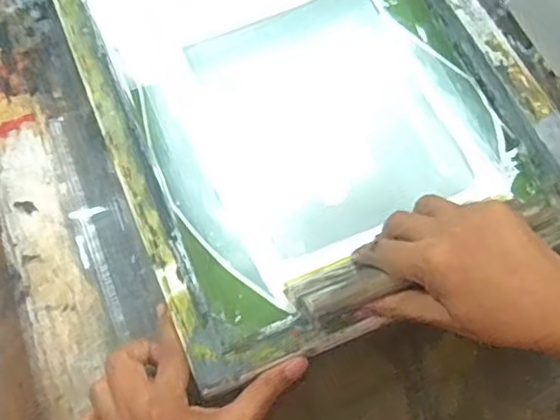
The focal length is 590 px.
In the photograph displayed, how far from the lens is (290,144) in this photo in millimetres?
537

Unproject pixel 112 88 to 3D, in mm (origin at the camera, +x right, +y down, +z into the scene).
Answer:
(-144, -106, 516)

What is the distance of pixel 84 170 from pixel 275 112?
0.180m

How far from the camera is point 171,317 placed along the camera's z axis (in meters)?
0.444

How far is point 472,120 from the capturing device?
530 millimetres

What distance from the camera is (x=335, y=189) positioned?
1.700ft

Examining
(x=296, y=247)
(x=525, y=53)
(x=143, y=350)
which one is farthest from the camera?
(x=525, y=53)

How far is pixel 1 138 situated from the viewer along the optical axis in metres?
0.555

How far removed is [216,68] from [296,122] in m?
0.097

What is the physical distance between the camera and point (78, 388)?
46.4 centimetres

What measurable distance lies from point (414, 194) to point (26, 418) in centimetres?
36.2

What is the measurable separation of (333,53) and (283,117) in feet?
0.273

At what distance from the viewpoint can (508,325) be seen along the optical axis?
36.2 centimetres

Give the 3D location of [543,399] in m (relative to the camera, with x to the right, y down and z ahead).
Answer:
(0.239, 0.171, 0.522)

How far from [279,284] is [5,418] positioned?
232 millimetres

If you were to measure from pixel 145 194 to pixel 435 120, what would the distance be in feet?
0.868

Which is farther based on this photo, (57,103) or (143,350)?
(57,103)

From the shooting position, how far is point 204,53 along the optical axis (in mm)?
576

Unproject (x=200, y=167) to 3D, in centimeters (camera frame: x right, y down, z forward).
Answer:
(-7.0, -3.8, 52.7)

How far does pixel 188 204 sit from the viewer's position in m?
0.511

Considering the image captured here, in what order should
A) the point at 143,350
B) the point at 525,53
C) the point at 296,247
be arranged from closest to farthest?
the point at 143,350 < the point at 296,247 < the point at 525,53

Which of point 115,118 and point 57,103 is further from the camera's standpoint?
point 57,103
